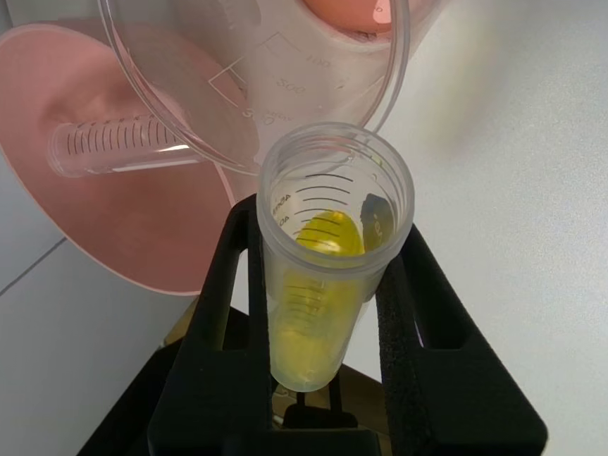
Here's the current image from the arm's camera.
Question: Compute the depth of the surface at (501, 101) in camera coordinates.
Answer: Roughly 19.5 cm.

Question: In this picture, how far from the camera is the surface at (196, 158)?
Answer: Maybe 24.0 cm.

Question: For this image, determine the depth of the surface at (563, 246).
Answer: That's 22.7 cm.

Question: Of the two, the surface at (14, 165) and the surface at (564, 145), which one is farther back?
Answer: The surface at (14, 165) is the farther one.

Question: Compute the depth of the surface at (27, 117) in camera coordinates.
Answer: The depth is 23.6 cm.

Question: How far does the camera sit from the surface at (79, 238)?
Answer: Around 26.7 cm.

